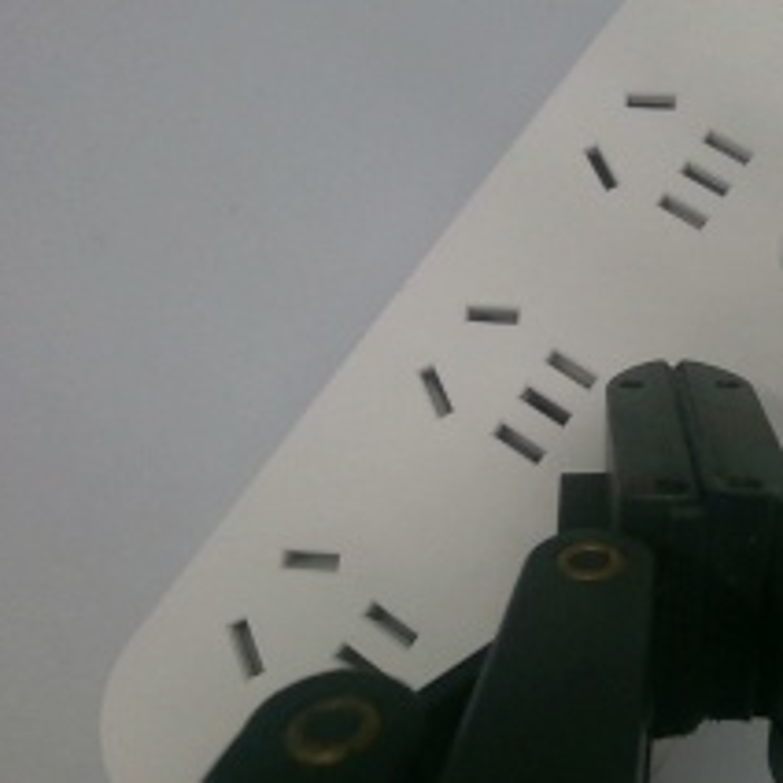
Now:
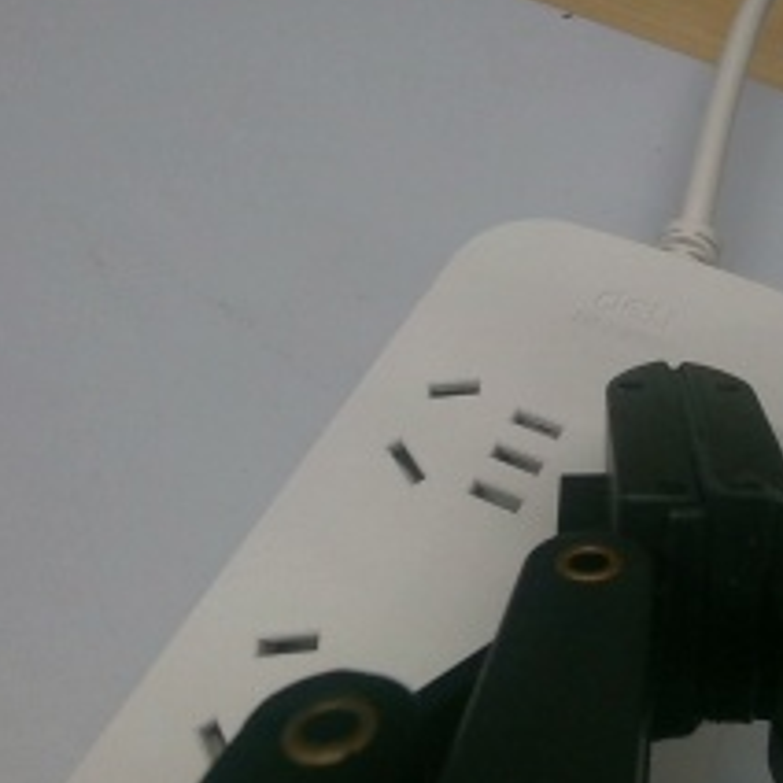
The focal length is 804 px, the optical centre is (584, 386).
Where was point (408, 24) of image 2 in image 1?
out of view
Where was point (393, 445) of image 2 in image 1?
out of view
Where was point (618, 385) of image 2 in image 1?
on the gripper
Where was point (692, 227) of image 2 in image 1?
out of view
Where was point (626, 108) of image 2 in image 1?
out of view
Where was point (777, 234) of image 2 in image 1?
out of view
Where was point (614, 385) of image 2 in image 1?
on the gripper
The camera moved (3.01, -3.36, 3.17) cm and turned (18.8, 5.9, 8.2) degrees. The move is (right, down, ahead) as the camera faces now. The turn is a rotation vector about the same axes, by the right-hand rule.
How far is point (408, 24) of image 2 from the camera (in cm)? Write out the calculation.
In image 1: out of view, so can't triangulate
Estimated depth ≈ 21.2 cm
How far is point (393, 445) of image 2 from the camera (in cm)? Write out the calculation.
In image 1: out of view, so can't triangulate
Estimated depth ≈ 11.3 cm
